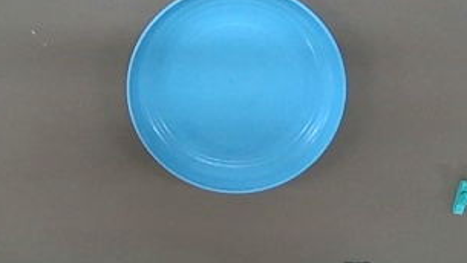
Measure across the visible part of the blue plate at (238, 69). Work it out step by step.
Real span ≈ 19.6 cm
Opposite edges: (127, 87), (345, 87)
Span in the image = 345 - 127 = 218 px
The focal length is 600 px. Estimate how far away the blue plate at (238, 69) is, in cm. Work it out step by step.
Depth = focal length × real span / span in the image = 600 × 19.6 / 218 = 53.9 cm
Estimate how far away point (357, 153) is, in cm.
57.0
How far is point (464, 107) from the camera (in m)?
0.557
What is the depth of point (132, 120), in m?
0.537
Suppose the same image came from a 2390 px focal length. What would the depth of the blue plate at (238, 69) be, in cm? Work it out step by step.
Depth = focal length × real span / span in the image = 2390 × 19.6 / 218 = 214.9 cm
